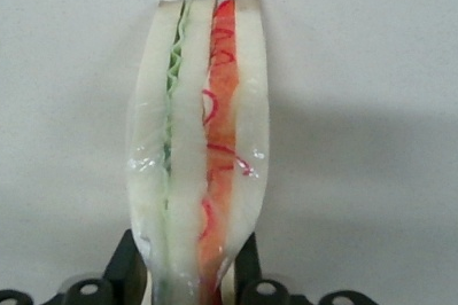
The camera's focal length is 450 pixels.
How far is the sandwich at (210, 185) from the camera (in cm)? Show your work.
Physical size ≈ 4.4 cm
Endpoints: (125, 185), (266, 185)
Size in pixels = 266 - 125 = 141 px
Depth = focal length · physical size / size in pixels = 450 · 4.4 / 141 = 14.0 cm
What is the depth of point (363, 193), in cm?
21.6
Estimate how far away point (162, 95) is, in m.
0.147
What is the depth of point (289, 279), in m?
0.227
